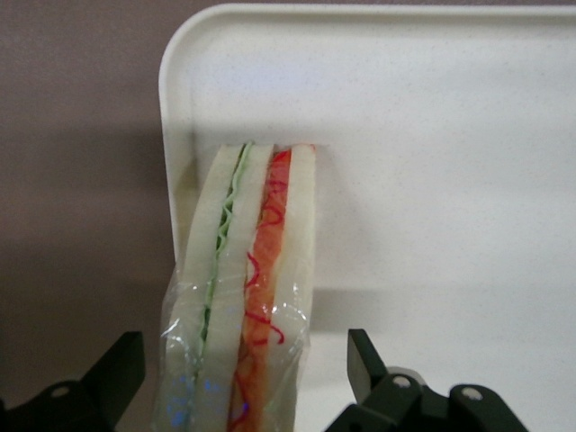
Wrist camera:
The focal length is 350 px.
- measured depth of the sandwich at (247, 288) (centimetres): 12.1
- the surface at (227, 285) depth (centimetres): 12.2
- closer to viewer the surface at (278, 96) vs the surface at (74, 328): surface at (278, 96)
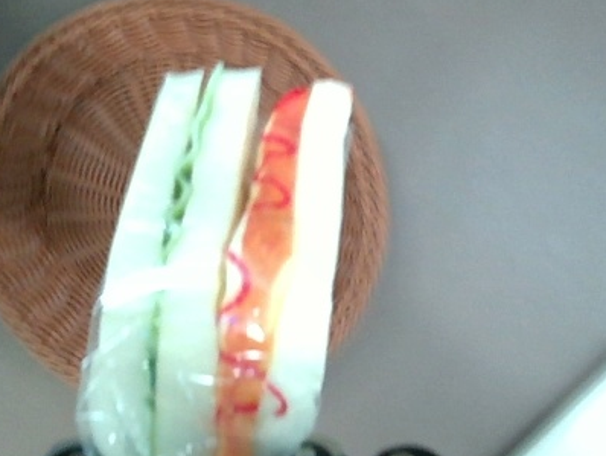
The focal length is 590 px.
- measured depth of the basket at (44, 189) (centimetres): 43.9
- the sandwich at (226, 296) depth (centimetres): 12.5
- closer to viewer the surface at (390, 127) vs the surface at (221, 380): surface at (221, 380)
